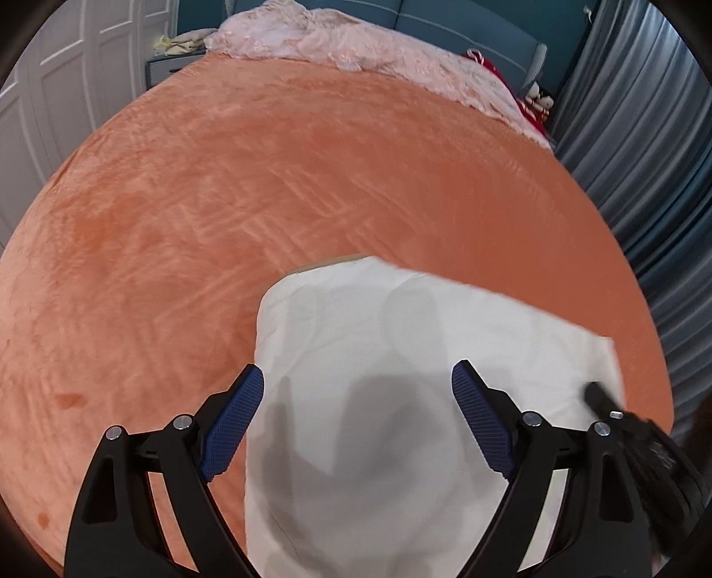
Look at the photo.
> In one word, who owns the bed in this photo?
Unknown
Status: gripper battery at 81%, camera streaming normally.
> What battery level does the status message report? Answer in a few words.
81%
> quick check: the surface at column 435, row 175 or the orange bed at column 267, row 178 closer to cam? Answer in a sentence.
Between the surface at column 435, row 175 and the orange bed at column 267, row 178, the one that comes first in depth is the orange bed at column 267, row 178.
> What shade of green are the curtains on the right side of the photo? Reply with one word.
Grey
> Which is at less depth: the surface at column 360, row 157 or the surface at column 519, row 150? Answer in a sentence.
Between the surface at column 360, row 157 and the surface at column 519, row 150, the one more in the foreground is the surface at column 360, row 157.
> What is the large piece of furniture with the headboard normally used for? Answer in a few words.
Sleeping or resting on
